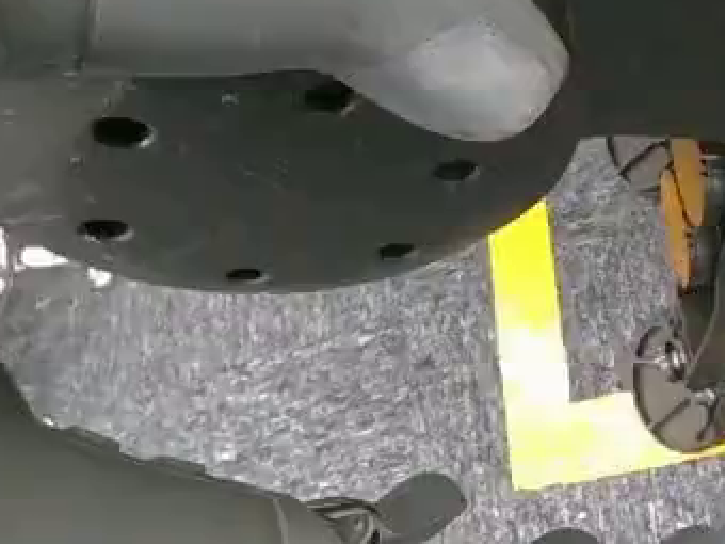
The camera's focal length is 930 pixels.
The estimated distance from the surface at (514, 348) to the surface at (242, 336) is 331 mm.
From where the picture was taken, the surface at (514, 348) is about 766 mm away.
In the depth comparison of the surface at (242, 336) and the surface at (568, 278), the closer one is the surface at (568, 278).
Measured from the camera, the farther of the surface at (521, 519) and the surface at (721, 112) is the surface at (521, 519).
distance from the surface at (521, 519) to the surface at (721, 112) is roughly 532 mm
The surface at (438, 154) lies at roughly 169 mm from the camera.
The surface at (45, 342) is at a depth of 1220 mm.
The straight-line distance between the surface at (568, 278) and the surface at (45, 342) is 723 mm.
